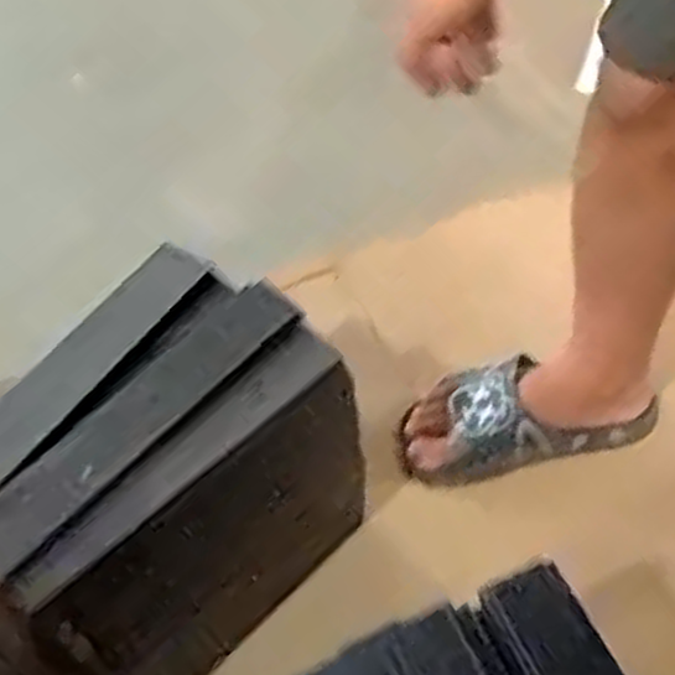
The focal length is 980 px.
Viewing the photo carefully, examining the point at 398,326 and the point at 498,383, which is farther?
the point at 398,326

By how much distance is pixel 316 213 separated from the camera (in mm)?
1644

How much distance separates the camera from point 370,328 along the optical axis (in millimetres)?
1234

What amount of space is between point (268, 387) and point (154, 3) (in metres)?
1.510

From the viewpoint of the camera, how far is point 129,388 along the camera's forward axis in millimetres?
753

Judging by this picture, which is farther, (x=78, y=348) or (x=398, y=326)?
(x=398, y=326)

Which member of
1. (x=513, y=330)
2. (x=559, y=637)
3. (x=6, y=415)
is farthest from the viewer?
(x=513, y=330)

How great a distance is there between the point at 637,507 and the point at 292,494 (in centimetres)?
42.2

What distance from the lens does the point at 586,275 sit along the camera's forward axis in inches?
33.49

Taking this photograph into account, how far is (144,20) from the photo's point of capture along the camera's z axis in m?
1.975

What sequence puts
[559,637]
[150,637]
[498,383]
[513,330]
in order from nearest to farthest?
[559,637] < [150,637] < [498,383] < [513,330]

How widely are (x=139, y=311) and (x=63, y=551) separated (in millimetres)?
199

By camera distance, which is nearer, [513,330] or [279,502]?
[279,502]

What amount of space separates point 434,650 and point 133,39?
1558 millimetres

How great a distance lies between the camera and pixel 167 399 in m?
0.743

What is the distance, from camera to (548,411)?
102.3 cm

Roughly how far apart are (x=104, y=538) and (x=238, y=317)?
195 millimetres

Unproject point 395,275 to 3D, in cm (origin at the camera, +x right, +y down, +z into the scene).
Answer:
(7.6, -8.1, 126.5)

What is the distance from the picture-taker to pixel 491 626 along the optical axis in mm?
666

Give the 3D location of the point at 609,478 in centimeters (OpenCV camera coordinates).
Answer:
(31.0, 16.1, 109.8)

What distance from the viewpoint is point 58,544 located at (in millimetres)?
682

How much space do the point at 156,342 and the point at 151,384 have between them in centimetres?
4.1

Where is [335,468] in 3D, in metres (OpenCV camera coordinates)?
(-0.001, 0.120, 0.904)
